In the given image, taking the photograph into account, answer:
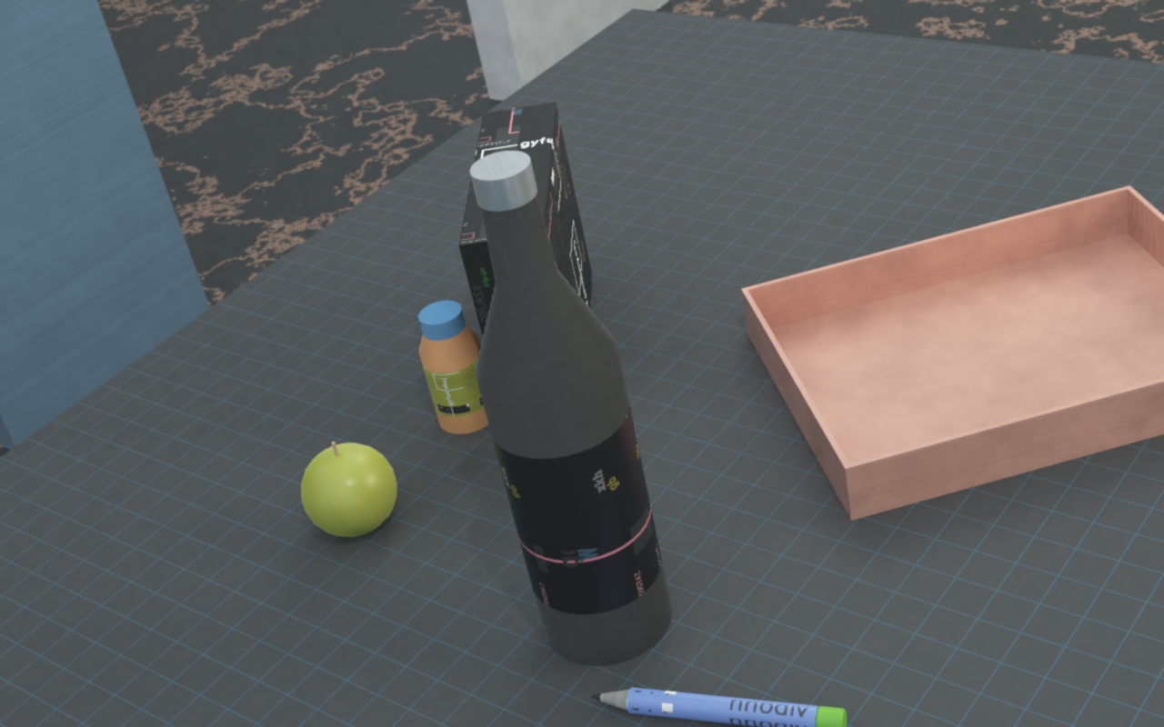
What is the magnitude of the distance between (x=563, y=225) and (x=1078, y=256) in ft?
1.223

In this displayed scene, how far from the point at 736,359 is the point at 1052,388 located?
220mm

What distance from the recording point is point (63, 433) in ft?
4.036

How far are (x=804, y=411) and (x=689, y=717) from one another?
0.249 meters

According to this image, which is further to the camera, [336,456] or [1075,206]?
[1075,206]

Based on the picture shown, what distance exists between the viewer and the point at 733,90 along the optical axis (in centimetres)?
151.3

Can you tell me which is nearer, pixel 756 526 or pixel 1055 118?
pixel 756 526

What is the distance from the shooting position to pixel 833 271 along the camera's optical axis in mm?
1149

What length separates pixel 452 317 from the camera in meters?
1.092

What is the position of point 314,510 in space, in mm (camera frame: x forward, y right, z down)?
(1031, -171, 94)

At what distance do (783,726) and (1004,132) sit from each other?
67.9 centimetres

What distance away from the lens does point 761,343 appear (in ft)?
3.685

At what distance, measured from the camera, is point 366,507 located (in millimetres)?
1027

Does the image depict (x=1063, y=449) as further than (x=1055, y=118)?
No

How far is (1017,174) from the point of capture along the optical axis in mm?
1288

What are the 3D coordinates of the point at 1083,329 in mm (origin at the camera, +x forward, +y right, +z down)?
(1093, 339, -23)

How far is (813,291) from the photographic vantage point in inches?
45.45
